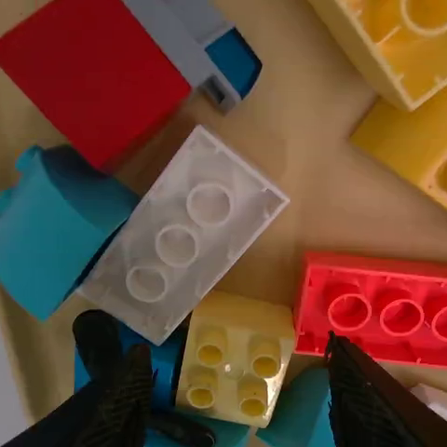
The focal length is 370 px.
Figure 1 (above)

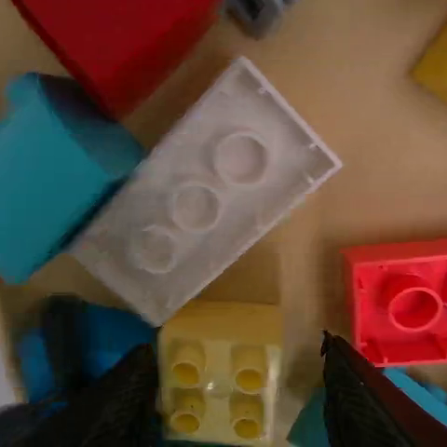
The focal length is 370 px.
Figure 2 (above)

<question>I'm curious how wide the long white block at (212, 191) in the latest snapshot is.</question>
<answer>Close to 3.3 centimeters.</answer>
